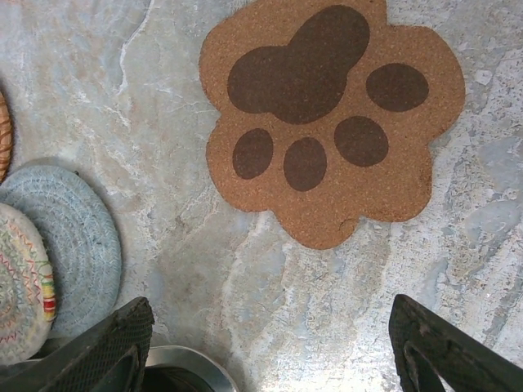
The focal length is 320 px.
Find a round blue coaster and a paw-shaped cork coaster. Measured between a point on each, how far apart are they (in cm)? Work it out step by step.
Round blue coaster: at (69, 245), depth ≈ 19.9 cm
Paw-shaped cork coaster: at (327, 122), depth ≈ 14.4 cm
Gap across the image ≈ 16.4 cm
Depth gap = 19.9 − 14.4 = 5.5 cm
Total distance = √(gap across the image² + depth gap²) = √(16.4² + 5.5²) = 17.3 cm
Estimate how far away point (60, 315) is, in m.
0.206
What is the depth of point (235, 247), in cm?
16.8
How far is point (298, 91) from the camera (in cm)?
14.6
